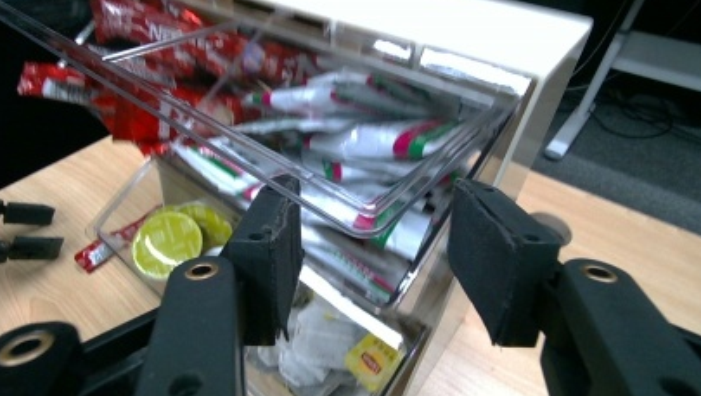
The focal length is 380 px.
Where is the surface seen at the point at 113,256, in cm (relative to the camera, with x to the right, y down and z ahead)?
(-24.4, 6.0, 38.1)

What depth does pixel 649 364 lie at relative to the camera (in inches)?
1.92

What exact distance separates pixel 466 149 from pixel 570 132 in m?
1.680

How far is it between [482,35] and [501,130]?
41 mm

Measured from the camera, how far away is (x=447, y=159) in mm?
142

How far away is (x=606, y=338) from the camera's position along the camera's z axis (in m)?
0.053

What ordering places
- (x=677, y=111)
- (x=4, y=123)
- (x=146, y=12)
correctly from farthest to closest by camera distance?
1. (x=677, y=111)
2. (x=4, y=123)
3. (x=146, y=12)

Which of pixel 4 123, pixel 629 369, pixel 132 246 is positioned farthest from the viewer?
pixel 4 123

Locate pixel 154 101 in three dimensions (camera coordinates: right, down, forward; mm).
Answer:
(-92, -46, 175)

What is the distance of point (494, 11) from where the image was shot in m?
0.168

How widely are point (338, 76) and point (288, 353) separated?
172 mm

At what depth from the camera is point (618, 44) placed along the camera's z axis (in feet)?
4.653

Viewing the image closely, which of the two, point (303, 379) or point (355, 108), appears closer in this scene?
point (355, 108)

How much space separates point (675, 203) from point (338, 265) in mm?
1657

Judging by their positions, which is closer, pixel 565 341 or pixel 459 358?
pixel 565 341

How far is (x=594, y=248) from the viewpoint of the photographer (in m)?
0.384

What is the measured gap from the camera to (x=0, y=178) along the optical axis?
98.7 centimetres

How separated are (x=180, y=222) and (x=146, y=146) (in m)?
0.127

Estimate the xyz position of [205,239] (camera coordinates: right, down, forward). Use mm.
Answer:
(-115, 33, 296)

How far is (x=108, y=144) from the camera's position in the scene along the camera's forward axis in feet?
1.681

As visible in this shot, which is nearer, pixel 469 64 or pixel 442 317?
pixel 469 64

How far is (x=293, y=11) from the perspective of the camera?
0.546 feet

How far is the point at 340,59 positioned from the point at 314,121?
2.08 inches
